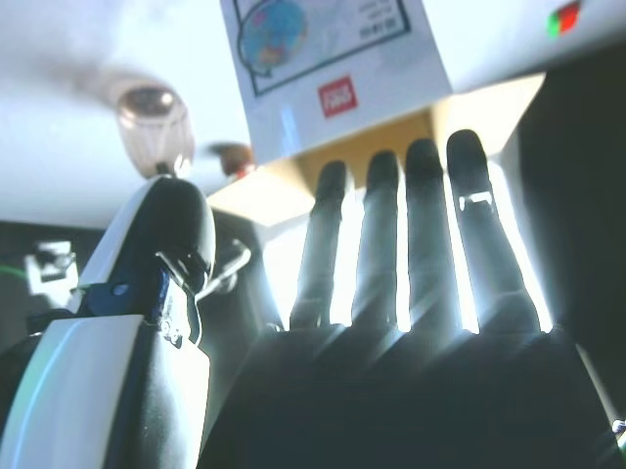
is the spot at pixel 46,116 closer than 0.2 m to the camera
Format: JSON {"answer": false}
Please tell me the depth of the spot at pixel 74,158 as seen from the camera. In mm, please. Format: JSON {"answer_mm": 480}
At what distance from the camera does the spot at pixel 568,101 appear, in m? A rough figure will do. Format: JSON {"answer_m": 0.64}
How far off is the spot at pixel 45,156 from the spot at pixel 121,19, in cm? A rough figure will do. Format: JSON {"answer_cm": 32}
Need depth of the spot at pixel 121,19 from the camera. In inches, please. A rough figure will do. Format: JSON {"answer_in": 11}
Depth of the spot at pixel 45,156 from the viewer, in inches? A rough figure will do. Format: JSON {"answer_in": 18}
